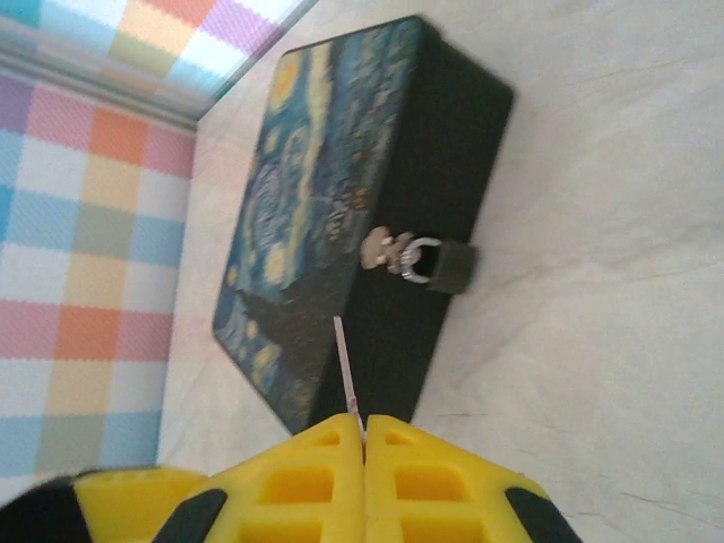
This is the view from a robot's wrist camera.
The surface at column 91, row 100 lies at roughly 76.7 cm from the camera.
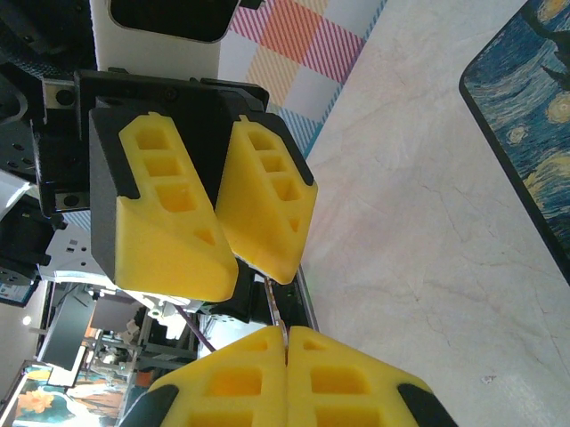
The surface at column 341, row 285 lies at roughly 44.2 cm from the camera.
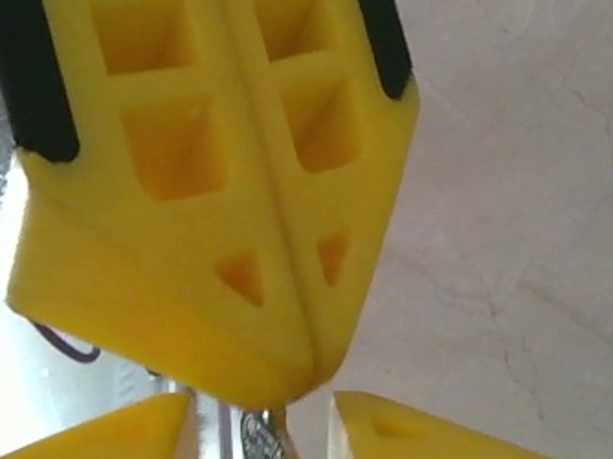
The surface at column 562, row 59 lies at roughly 36.7 cm from the camera.
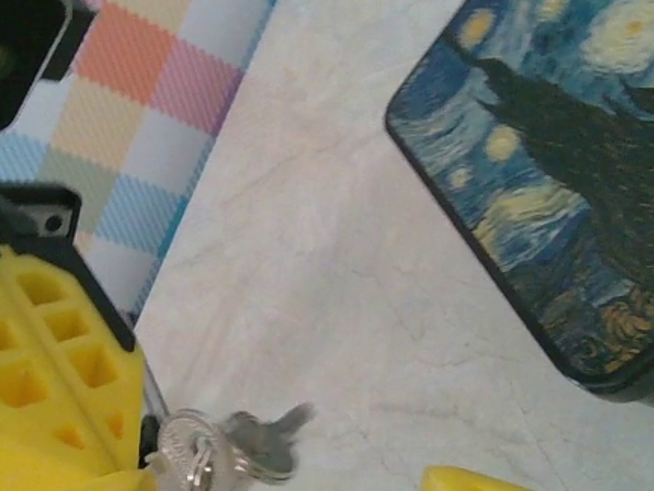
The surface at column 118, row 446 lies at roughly 11.6 cm from the camera.
